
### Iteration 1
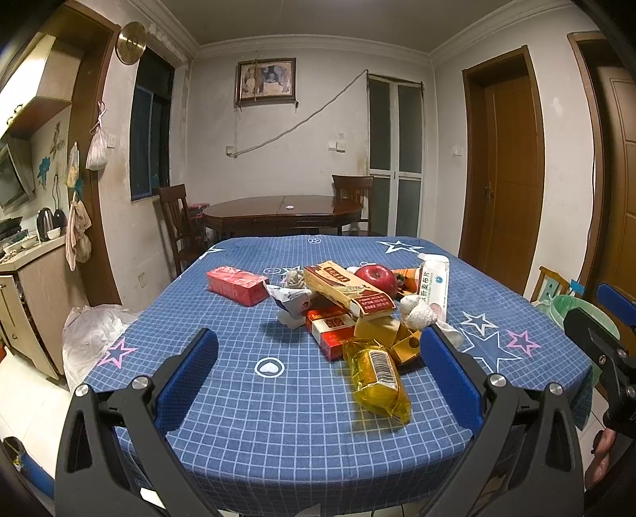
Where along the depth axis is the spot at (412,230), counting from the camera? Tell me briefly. 2.68 m.
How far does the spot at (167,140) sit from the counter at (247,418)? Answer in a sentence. I'd say 2.58 m.

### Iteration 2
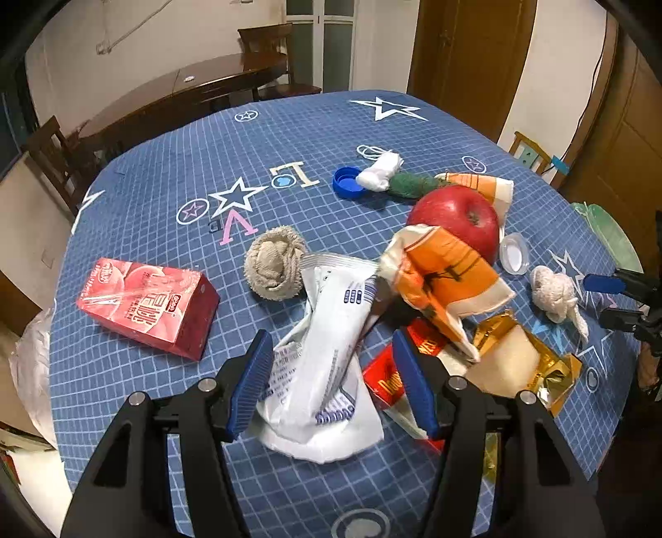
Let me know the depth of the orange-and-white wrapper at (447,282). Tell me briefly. Somewhere near 0.13 m.

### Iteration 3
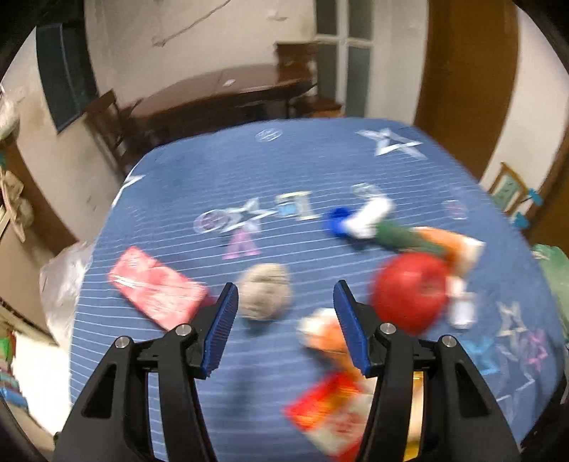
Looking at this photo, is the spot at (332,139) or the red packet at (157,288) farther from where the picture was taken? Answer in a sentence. My answer is the spot at (332,139).
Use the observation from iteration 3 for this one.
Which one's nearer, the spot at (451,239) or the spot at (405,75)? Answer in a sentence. The spot at (451,239) is in front.
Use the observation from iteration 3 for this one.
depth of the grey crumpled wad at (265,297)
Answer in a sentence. Its depth is about 0.17 m.
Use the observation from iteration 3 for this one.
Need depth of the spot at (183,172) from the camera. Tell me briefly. 0.36 m from the camera.
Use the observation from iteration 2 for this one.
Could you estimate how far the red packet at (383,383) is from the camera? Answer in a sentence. The red packet at (383,383) sits about 0.13 m away.
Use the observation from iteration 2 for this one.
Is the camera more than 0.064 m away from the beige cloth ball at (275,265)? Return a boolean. True
